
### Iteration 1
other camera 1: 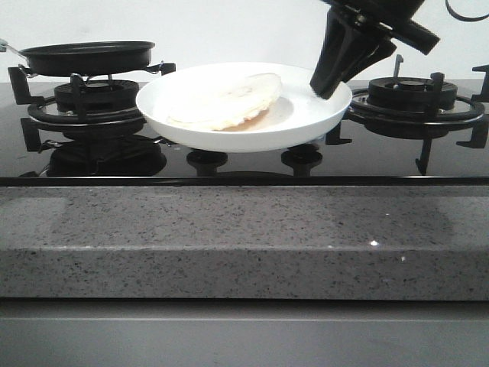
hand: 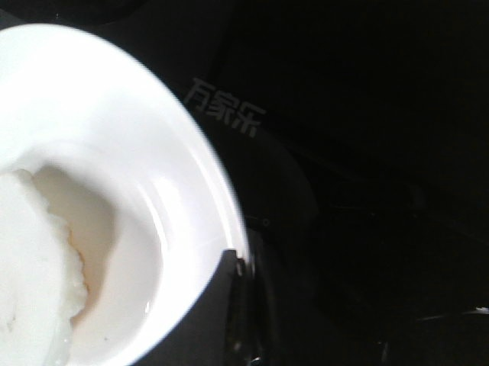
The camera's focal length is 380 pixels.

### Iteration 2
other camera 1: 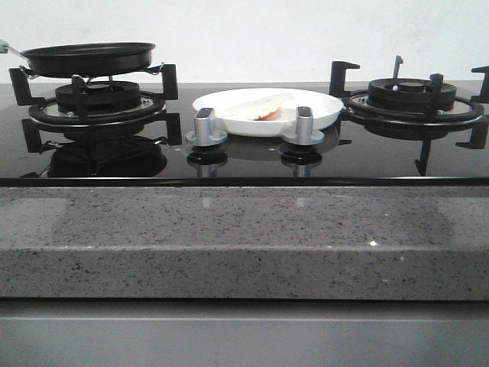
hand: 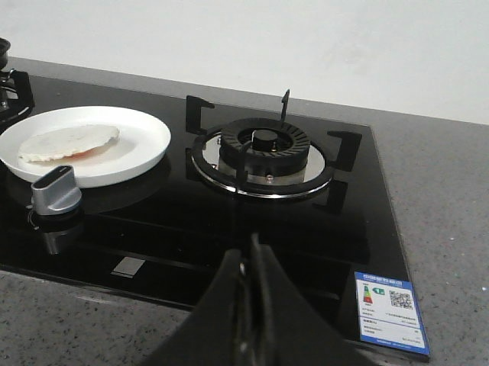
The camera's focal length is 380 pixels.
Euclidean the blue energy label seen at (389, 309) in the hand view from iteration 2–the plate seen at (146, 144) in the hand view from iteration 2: 323mm.
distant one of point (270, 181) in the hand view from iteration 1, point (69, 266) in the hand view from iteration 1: Point (270, 181) in the hand view from iteration 1.
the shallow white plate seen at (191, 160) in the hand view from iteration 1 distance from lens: 135mm.
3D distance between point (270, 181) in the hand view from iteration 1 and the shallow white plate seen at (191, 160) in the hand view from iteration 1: 62mm.
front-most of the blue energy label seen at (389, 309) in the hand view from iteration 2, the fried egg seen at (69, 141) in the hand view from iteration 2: The blue energy label.
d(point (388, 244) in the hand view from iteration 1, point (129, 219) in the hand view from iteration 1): 116mm.
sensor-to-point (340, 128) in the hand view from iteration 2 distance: 594mm.
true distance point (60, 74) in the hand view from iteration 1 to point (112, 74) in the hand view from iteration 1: 26mm.
